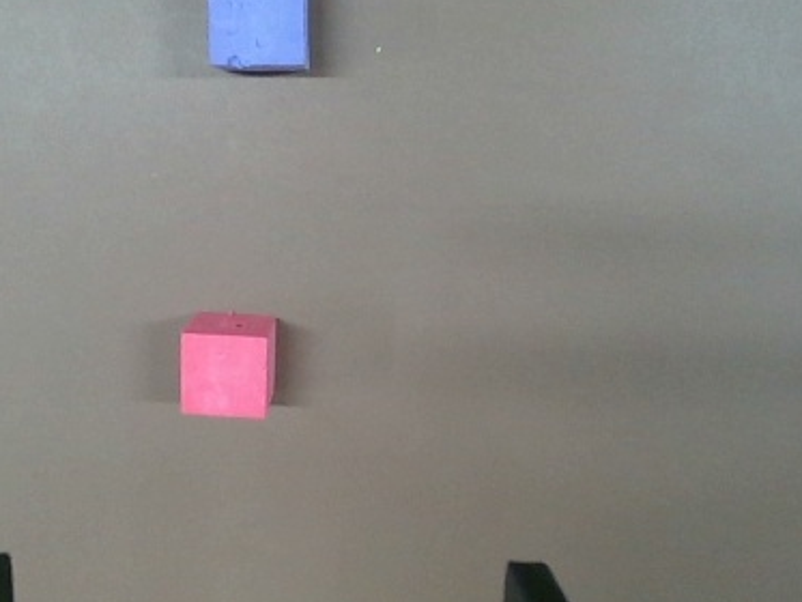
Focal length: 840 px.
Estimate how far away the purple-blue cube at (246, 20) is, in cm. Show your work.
Actual span ≈ 6.1 cm
Endpoints: (209, 20), (306, 20)
Span in the image = 306 - 209 = 97 px
Distance = focal length · actual span / span in the image = 840 · 6.1 / 97 = 52.8 cm
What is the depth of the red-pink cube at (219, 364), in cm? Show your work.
Actual span ≈ 6.4 cm
Endpoints: (182, 363), (274, 367)
Span in the image = √((274 - 182)² + (367 - 363)²) = 92 px
Distance = focal length · actual span / span in the image = 840 · 6.4 / 92 = 58.4 cm
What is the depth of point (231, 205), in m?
0.611
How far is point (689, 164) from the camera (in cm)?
58.9
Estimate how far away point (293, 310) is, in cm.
62.5
